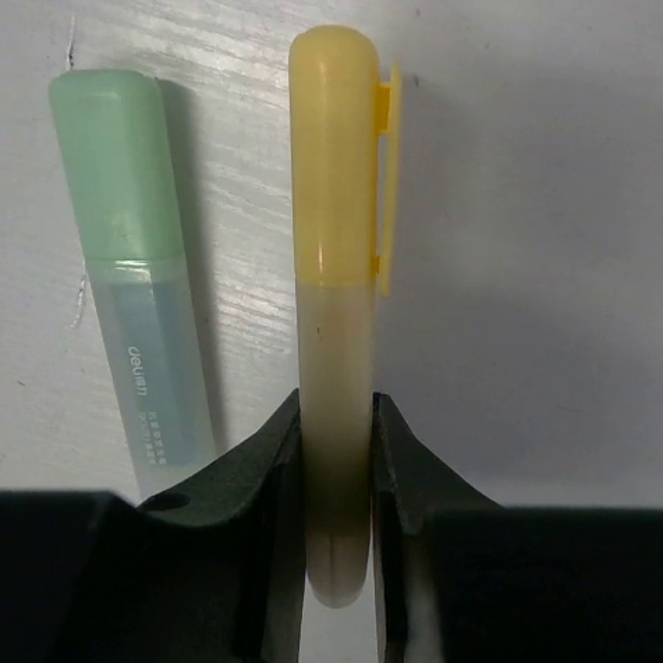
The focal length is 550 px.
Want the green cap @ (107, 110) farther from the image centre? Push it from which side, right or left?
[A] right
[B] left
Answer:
[A]
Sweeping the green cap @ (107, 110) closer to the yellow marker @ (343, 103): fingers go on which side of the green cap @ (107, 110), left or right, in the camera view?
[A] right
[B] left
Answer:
[B]
